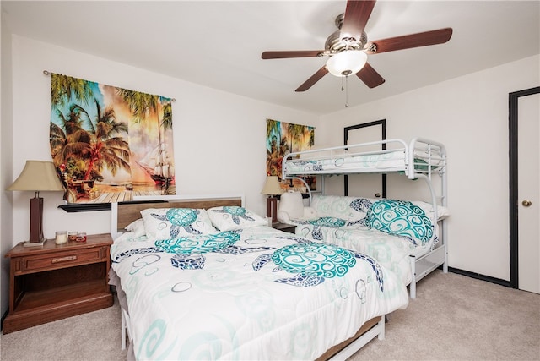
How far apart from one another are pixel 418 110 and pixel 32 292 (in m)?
4.79

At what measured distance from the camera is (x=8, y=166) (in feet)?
6.56

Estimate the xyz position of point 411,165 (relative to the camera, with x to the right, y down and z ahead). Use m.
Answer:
(1.40, -0.15, 2.36)

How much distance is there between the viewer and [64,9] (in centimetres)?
179

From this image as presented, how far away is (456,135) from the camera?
299cm

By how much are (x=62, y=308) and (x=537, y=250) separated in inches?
177

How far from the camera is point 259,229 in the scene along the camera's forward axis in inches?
101

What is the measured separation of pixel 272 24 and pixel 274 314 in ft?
6.67

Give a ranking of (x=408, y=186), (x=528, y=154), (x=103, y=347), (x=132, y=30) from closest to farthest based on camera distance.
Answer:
1. (x=103, y=347)
2. (x=132, y=30)
3. (x=528, y=154)
4. (x=408, y=186)

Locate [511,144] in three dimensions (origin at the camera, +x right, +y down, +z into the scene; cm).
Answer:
(261, -39, 257)

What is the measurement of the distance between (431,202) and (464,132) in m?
0.95

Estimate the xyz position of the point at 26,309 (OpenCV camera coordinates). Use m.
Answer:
(-1.92, 1.01, 1.88)

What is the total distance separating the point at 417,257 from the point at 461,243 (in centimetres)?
104

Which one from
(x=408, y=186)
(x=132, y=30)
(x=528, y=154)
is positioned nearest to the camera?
(x=132, y=30)

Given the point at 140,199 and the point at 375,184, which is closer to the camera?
the point at 140,199

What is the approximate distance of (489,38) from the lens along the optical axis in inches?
84.1

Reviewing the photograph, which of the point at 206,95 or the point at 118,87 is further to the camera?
the point at 206,95

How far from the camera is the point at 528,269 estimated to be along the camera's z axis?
2.50m

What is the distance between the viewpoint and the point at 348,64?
1.66 meters

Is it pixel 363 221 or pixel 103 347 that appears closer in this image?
pixel 103 347

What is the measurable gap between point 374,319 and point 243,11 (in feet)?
7.91

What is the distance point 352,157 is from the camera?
2.90 metres

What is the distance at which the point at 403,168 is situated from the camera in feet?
7.95
